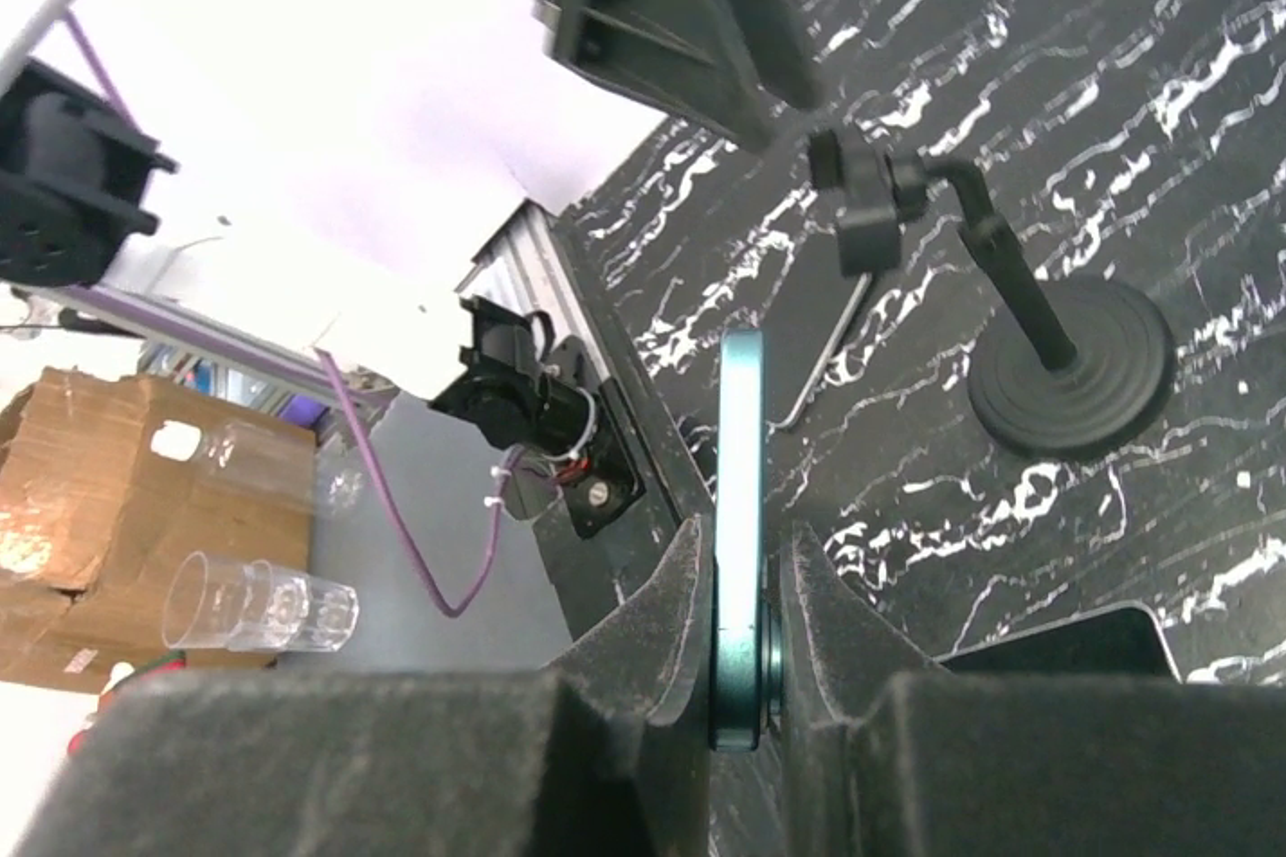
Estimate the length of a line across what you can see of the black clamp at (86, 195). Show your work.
Physical size ≈ 10.1 cm
Edge pixels: (86, 89), (86, 285)
Size in the image = 285 − 89 = 196 px
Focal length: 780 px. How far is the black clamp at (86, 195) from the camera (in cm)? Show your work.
Distance = focal length × physical size ÷ size in the image = 780 × 10.1 ÷ 196 = 40.2 cm
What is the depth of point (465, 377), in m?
0.541
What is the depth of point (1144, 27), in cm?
49.8
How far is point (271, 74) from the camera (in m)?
0.664
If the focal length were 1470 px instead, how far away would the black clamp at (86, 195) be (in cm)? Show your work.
Distance = focal length × physical size ÷ size in the image = 1470 × 10.1 ÷ 196 = 75.8 cm
